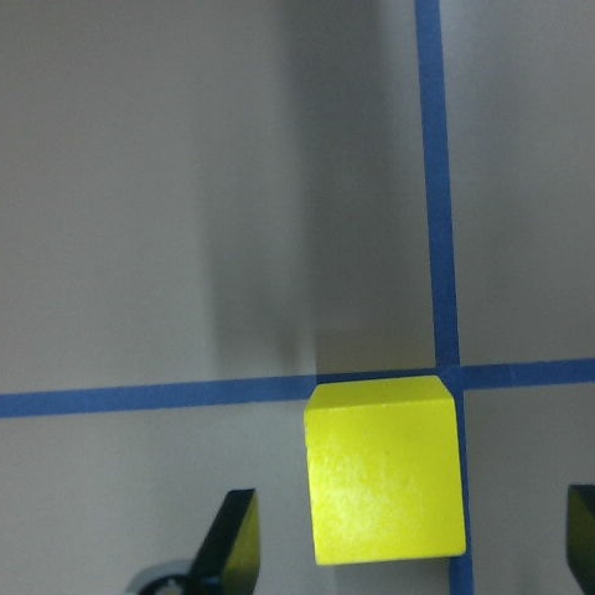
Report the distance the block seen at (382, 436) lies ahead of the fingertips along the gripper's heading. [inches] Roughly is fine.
Roughly 1 inch.
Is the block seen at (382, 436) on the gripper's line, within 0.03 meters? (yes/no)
Yes.
